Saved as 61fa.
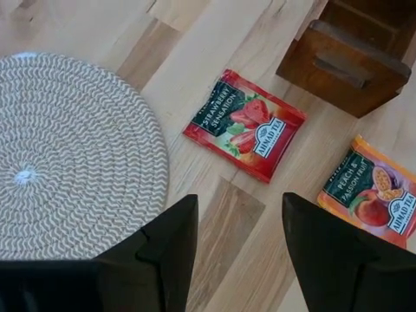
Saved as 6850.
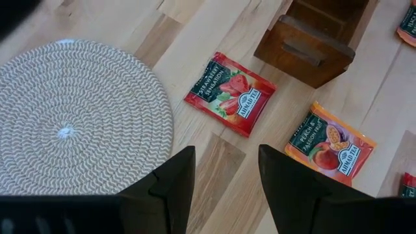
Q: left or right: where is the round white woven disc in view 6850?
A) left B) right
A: A
